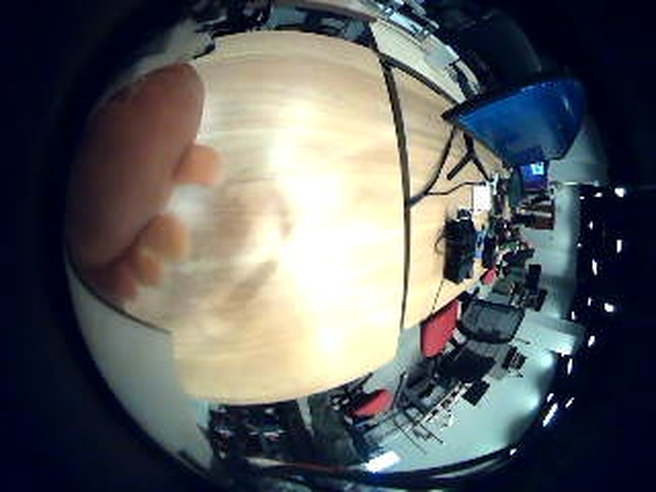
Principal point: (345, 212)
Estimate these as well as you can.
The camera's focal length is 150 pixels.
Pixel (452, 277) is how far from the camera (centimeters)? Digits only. 37.5
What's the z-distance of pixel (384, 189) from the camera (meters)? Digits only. 0.241
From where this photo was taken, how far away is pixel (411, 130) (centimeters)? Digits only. 31.8
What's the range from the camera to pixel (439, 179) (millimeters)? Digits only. 370
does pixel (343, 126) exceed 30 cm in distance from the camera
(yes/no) no
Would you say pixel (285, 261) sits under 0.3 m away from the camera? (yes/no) yes
